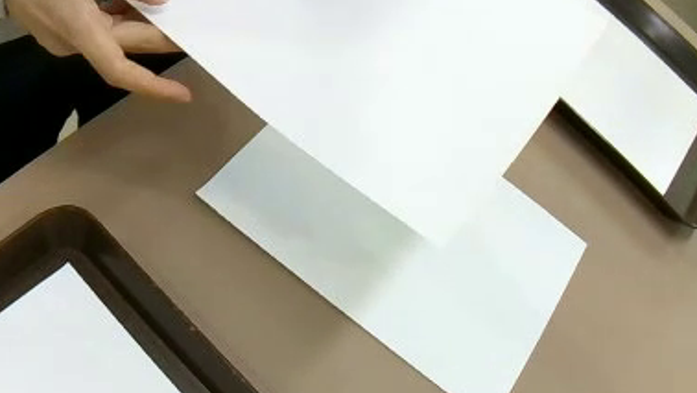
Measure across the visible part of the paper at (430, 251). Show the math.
True size ≈ 28.9 cm
Endpoints: (272, 129), (539, 335)
Apparent size = √((539 − 272)² + (335 − 129)²) = 337 px
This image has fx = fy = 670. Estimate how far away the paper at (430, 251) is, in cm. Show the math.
Distance = focal length × true size ÷ apparent size = 670 × 28.9 ÷ 337 = 57.5 cm
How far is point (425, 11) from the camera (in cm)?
41.7
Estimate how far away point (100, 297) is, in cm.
47.3
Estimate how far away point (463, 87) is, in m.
0.39
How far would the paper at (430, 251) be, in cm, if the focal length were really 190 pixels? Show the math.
Distance = focal length × true size ÷ apparent size = 190 × 28.9 ÷ 337 = 16.3 cm
